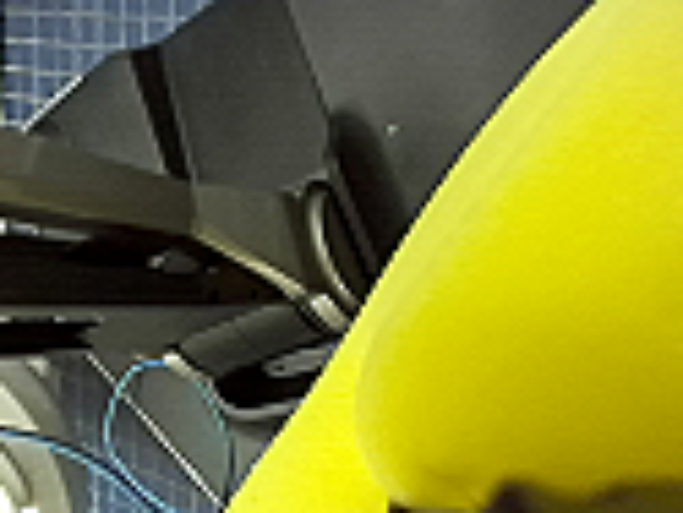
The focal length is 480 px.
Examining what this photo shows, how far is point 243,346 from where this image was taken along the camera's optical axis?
0.38 meters

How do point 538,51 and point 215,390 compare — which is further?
point 215,390

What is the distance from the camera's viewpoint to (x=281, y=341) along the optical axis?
0.37 m

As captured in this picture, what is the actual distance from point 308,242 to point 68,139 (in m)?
0.39

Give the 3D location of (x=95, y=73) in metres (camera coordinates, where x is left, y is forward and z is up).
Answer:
(0.278, 0.554, 0.207)

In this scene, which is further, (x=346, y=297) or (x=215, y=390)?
(x=215, y=390)

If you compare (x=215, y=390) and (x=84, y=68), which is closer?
(x=215, y=390)

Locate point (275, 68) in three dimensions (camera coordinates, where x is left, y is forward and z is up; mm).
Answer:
(66, 492, 192)

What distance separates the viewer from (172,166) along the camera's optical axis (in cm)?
52.4

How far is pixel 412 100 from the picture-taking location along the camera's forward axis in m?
0.40

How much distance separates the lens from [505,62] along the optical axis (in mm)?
365

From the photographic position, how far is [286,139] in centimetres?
48.4

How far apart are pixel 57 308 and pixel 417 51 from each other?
0.32m

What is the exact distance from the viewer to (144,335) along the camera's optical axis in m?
0.32

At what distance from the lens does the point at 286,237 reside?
0.33 m

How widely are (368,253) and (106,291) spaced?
205 millimetres

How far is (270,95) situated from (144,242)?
0.28 meters

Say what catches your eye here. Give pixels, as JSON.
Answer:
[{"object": "sponge", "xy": [636, 259]}]
